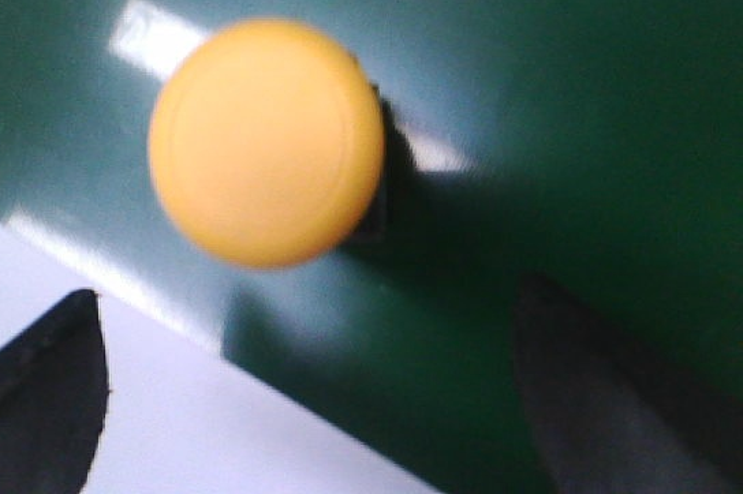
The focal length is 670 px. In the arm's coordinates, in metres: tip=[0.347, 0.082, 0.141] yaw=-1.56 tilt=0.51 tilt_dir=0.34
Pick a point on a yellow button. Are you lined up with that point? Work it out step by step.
Yellow button: pixel (268, 138)
Going straight down, the gripper lands at: (352, 300)
Error right in the image ≈ -0.006 m
Error up in the image ≈ 0.034 m
Image right, in the arm's axes = (cos(yaw), sin(yaw)) = (cos(-1.56), sin(-1.56)) = (0.011, -1.000)
Image up, in the arm's axes = (-sin(yaw), cos(yaw)) = (1.000, 0.011)
Move = error right · image right + error up · image up = -0.006 · (0.011, -1.000) + 0.034 · (1.000, 0.011) = (0.034, 0.006) m
New position = tip + move = (0.347, 0.082) + (0.034, 0.006) = (0.381, 0.088) m
Distance to move = √(0.034² + 0.006²) = 0.035 m
Lined up (within 0.02 m)? 0.035 ≥ 0.02, so no
